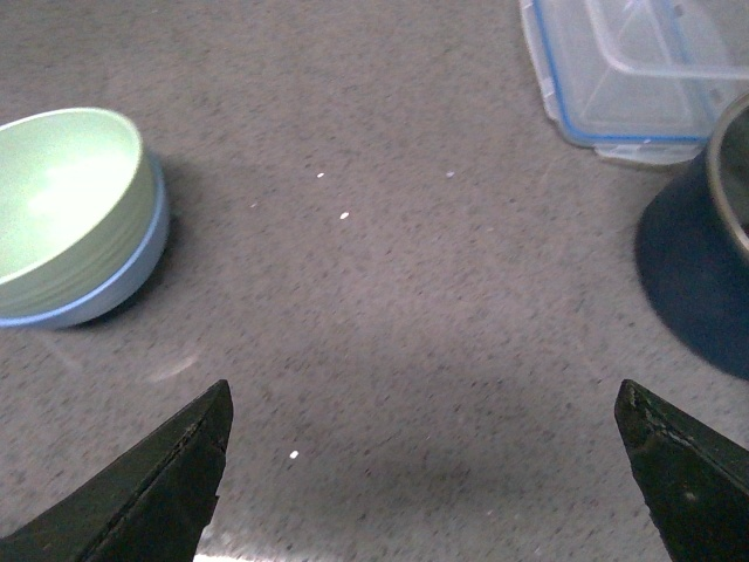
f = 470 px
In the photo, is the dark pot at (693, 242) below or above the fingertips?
In the photo, the dark pot at (693, 242) is above the fingertips.
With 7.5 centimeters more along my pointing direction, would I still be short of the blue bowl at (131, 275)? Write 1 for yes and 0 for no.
1
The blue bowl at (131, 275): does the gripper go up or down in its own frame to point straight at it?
Shift down.
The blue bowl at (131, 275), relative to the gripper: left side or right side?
left
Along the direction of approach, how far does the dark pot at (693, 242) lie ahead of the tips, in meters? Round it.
That'd be 0.16 meters.
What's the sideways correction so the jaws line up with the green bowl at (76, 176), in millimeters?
194 millimeters left, roughly.
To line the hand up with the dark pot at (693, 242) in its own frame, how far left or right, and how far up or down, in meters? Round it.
You'd move 0.17 meters right and 0.04 meters down.
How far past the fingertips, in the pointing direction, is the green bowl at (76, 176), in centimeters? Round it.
Around 21 centimeters forward.
